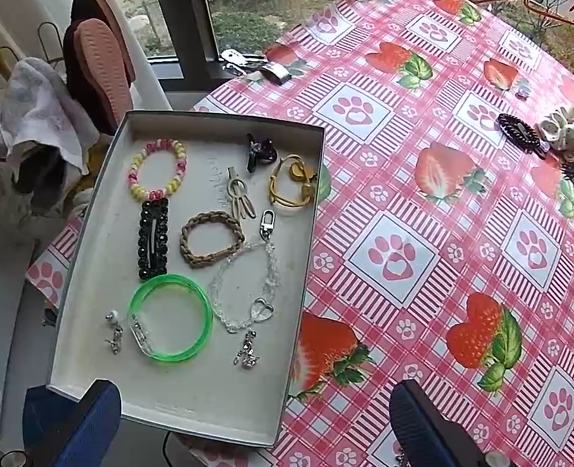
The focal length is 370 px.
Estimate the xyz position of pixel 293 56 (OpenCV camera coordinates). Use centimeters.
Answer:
(1.3, -23.8, 45.1)

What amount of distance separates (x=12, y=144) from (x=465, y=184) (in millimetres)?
621

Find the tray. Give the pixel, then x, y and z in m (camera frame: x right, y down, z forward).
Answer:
[82, 260], at (-0.196, 0.021, 0.312)

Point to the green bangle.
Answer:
[170, 319]

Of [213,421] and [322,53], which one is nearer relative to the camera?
[213,421]

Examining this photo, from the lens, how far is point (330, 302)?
326 millimetres

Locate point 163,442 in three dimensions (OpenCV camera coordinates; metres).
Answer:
(-0.300, 0.506, 0.751)

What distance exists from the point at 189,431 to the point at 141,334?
0.312ft

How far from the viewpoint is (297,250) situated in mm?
339

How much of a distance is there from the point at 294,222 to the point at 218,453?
22.4cm

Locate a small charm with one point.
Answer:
[399, 464]

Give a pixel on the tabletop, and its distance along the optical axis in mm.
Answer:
[470,248], 348 mm

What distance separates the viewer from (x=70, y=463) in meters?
0.066

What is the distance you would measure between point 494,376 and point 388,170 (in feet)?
0.784

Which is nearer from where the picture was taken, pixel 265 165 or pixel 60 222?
pixel 265 165

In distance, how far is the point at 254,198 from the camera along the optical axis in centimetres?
35.5

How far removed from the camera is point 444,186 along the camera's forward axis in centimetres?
37.4

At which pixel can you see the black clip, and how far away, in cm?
[153, 238], 33.1 cm

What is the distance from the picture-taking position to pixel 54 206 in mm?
732

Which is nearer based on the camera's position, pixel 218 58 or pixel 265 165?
pixel 265 165

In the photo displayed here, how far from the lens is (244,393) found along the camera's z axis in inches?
11.47

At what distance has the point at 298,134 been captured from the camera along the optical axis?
36.2 cm
